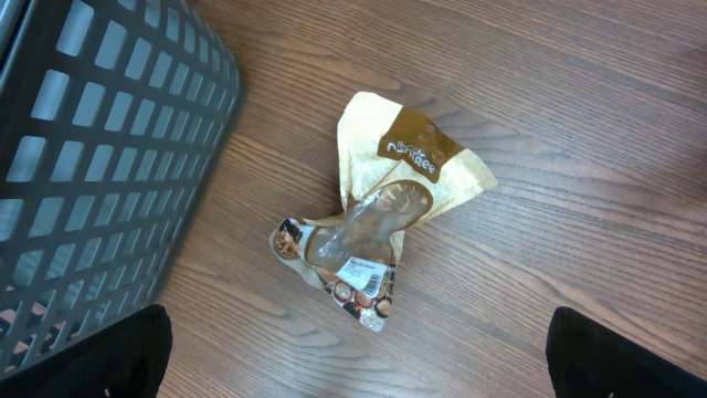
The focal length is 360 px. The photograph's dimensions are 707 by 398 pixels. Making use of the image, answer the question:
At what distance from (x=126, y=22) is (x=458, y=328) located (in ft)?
1.26

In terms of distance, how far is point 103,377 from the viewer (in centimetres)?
7.2

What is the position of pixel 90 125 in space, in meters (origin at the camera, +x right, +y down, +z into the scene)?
(-0.168, -0.048, 0.225)

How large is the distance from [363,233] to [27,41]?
254 mm

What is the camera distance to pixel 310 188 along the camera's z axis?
40.2 centimetres

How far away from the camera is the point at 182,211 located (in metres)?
0.40

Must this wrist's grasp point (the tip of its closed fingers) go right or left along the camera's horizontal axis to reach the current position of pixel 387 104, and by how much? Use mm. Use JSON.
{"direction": "right", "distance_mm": 29}

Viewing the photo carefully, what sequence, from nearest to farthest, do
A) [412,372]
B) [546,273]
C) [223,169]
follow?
1. [546,273]
2. [412,372]
3. [223,169]

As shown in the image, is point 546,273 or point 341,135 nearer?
point 341,135

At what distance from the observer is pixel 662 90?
344 millimetres

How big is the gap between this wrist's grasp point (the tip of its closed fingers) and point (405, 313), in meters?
0.31

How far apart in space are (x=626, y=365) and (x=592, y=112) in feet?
1.18

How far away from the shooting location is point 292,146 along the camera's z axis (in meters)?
0.41

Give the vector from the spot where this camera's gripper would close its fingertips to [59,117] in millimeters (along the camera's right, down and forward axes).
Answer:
(-168, -81, 107)

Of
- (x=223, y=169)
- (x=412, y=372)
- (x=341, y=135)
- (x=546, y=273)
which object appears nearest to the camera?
(x=341, y=135)

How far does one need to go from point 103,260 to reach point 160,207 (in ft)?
0.23

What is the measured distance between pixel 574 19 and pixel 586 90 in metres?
0.07

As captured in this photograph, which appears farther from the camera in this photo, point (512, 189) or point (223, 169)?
point (223, 169)

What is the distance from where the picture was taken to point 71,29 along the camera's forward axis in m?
0.18

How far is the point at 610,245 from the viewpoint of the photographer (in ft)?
1.17

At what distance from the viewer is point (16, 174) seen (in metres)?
0.20

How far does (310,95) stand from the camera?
15.74 inches

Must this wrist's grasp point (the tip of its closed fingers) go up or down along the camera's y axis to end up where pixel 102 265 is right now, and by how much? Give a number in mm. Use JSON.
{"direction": "down", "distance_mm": 23}

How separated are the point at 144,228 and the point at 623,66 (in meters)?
0.49

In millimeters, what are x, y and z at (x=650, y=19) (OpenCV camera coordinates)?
(286, -176, 344)

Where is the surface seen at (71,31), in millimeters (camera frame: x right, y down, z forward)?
(-148, -88, 185)

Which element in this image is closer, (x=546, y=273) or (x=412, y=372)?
(x=546, y=273)
